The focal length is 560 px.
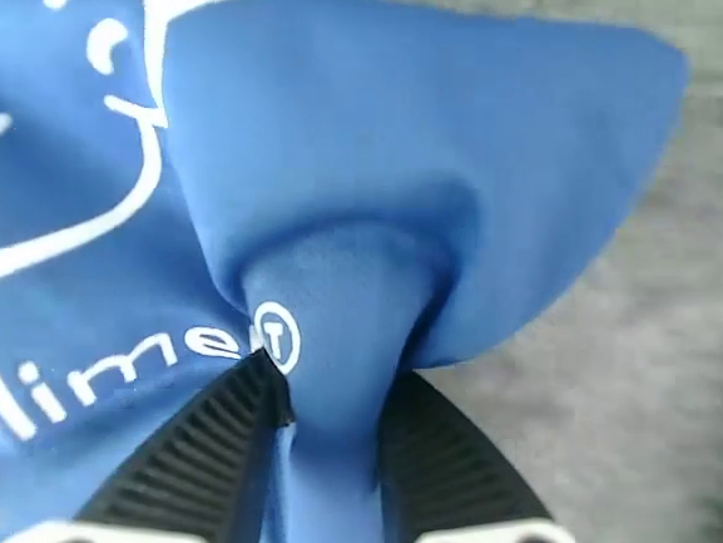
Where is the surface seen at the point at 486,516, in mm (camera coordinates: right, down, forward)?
(18, 36, 83)

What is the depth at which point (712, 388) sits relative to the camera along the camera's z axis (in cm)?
15.7

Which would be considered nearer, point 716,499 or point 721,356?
point 721,356

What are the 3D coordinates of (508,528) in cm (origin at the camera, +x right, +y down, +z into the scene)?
(2.0, 3.5, 7.7)

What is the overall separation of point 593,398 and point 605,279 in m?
0.04

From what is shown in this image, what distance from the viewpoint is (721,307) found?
0.14 metres

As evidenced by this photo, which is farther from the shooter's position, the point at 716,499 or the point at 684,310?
the point at 716,499

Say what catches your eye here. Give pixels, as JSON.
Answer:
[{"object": "blue shirt", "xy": [367, 217]}]

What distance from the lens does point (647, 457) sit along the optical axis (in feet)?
0.56

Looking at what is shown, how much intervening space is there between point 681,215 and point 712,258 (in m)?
0.02

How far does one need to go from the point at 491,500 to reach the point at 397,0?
0.10 m

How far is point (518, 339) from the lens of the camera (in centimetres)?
15.2

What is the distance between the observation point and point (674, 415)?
162 millimetres

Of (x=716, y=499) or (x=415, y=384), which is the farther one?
(x=716, y=499)

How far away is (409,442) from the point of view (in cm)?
10.1

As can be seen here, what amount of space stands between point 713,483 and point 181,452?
16.2 cm

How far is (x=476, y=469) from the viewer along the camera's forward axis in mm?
93

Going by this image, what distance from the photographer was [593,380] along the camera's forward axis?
157 millimetres
